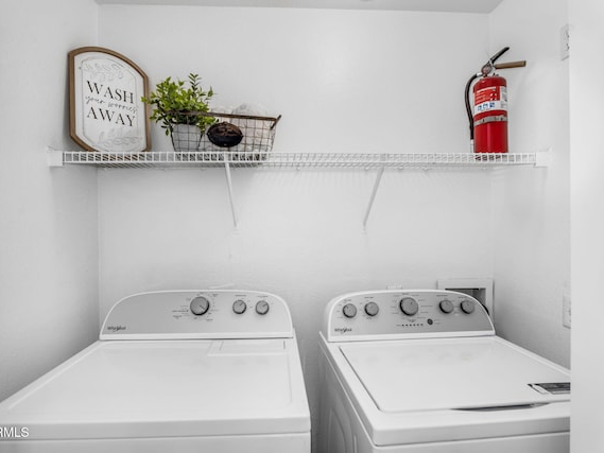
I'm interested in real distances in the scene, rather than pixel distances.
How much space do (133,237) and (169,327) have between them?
1.60ft

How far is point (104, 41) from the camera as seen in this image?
5.16ft

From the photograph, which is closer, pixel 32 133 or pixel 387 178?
pixel 32 133

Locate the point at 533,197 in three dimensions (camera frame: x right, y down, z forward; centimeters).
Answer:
(93, -11, 146)

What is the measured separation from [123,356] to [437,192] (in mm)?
1472

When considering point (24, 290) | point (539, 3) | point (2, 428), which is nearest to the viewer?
point (2, 428)

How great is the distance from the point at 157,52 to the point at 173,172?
54cm

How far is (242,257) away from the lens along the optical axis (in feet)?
5.34

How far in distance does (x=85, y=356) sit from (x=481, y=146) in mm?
1649

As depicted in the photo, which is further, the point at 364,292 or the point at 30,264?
the point at 364,292

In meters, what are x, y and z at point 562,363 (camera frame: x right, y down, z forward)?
(0.92, 0.49, 1.29)

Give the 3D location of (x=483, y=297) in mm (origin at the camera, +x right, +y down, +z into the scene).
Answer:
(856, 336, 1712)

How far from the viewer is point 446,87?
1.70 meters

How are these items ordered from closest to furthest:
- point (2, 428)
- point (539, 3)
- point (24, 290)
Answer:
1. point (2, 428)
2. point (24, 290)
3. point (539, 3)

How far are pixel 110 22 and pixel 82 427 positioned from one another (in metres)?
1.61

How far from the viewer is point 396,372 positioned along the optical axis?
1059 mm

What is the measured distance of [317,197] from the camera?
1.65 m

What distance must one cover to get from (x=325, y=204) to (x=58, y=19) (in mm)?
1255

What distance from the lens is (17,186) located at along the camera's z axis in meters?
1.09

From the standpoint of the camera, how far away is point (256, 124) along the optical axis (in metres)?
1.37

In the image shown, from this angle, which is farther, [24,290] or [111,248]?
[111,248]

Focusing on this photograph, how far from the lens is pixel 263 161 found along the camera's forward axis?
148 centimetres

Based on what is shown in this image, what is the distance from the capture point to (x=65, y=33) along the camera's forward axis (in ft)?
4.36
